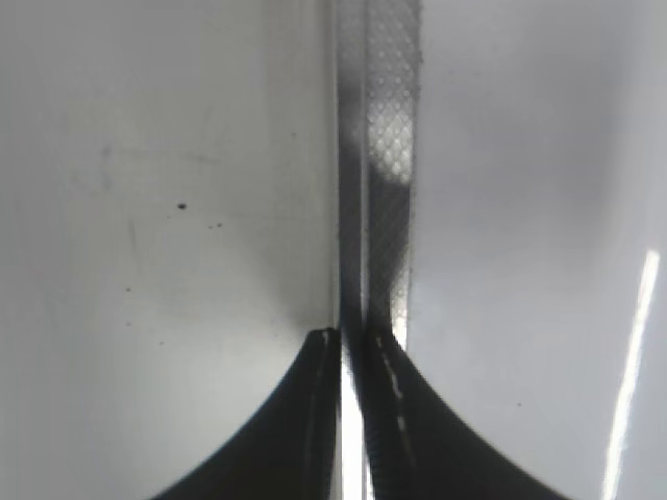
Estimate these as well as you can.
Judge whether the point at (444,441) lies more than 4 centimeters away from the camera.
Yep

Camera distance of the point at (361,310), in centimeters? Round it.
Roughly 13 centimeters

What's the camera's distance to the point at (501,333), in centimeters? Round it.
Roughly 14 centimeters

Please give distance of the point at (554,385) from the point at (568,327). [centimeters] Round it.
Roughly 2 centimeters

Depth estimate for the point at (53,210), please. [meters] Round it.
Roughly 0.12 meters

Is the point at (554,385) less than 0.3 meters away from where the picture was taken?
Yep

